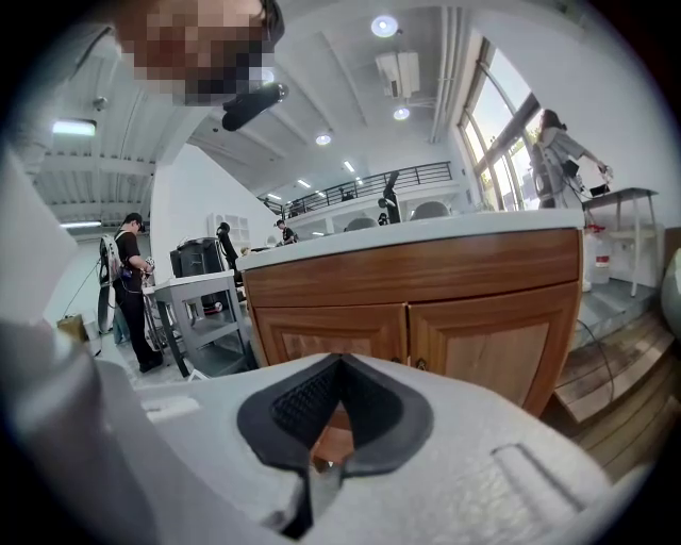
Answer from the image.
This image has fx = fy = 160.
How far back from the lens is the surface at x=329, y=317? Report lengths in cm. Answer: 23.6 cm
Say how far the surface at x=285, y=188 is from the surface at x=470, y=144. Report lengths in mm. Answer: 6757 mm
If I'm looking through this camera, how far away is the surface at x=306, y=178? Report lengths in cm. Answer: 575.8 cm
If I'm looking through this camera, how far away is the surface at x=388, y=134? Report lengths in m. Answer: 4.607 m
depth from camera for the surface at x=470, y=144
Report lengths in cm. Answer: 328.7 cm
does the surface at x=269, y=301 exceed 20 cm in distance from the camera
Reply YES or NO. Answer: YES
